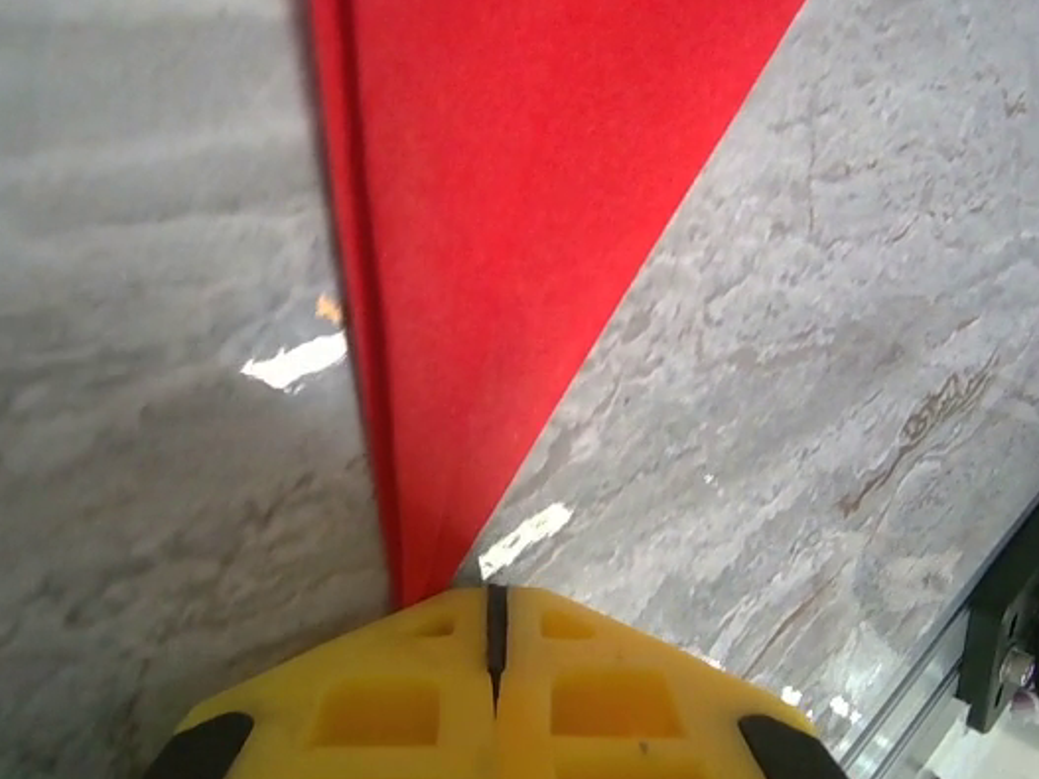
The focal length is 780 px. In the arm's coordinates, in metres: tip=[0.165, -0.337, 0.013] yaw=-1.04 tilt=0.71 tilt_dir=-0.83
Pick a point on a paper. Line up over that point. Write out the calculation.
Paper: pixel (513, 166)
Spot straight below the gripper: (480, 625)
Offset right in the picture ≈ 0.003 m
Offset up in the picture ≈ 0.055 m
Picture right, in the arm's axes = (cos(yaw), sin(yaw)) = (cos(-1.04), sin(-1.04)) = (0.506, -0.862)
Picture up, in the arm's axes = (-sin(yaw), cos(yaw)) = (0.862, 0.506)
Move = offset right * picture right + offset up * picture up = 0.003 * (0.506, -0.862) + 0.055 * (0.862, 0.506) = (0.049, 0.025) m
New position = tip + move = (0.165, -0.337) + (0.049, 0.025) = (0.214, -0.312) m
Distance to move = sqrt(0.049^2 + 0.025^2) = 0.055 m
Lined up already (within 0.02 m)? 0.055 >= 0.02, so no
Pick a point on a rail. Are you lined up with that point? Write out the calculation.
Rail: pixel (909, 705)
Spot straight below the gripper: (480, 625)
Offset right in the picture ≈ 0.167 m
Offset up in the picture ≈ -0.113 m
Picture right, in the arm's axes = (cos(yaw), sin(yaw)) = (cos(-1.04), sin(-1.04)) = (0.506, -0.862)
Picture up, in the arm's axes = (-sin(yaw), cos(yaw)) = (0.862, 0.506)
Move = offset right * picture right + offset up * picture up = 0.167 * (0.506, -0.862) + (-0.113) * (0.862, 0.506) = (-0.013, -0.201) m
New position = tip + move = (0.165, -0.337) + (-0.013, -0.201) = (0.152, -0.538) m
Distance to move = sqrt((-0.013)^2 + (-0.201)^2) = 0.201 m
Lined up (within 0.02 m)? 0.201 >= 0.02, so no
